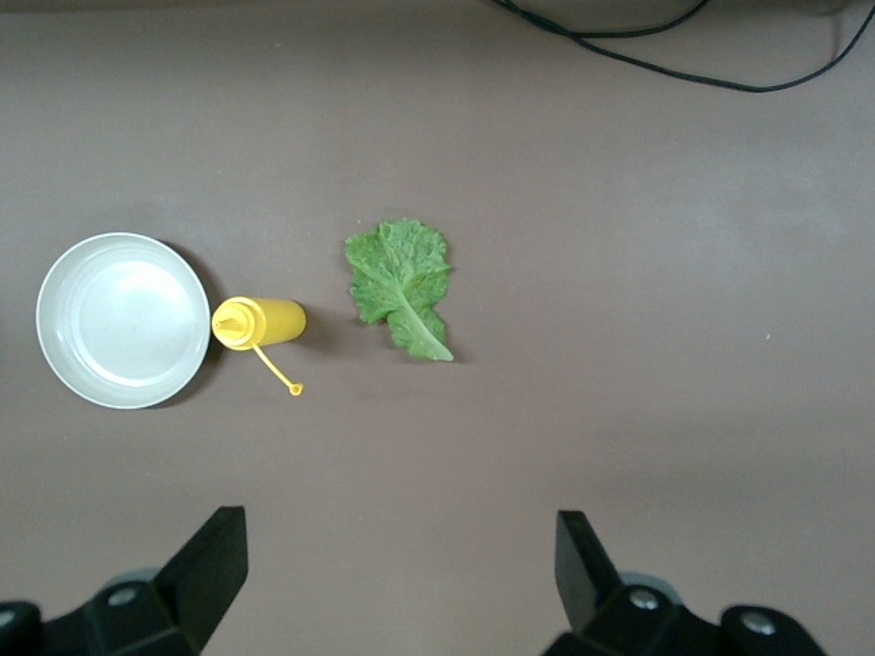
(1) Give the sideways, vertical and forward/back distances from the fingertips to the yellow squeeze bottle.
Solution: Left by 13.9 centimetres, up by 3.7 centimetres, forward by 26.0 centimetres.
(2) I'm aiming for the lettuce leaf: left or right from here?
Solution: Left.
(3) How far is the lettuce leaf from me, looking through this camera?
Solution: 58.2 centimetres.
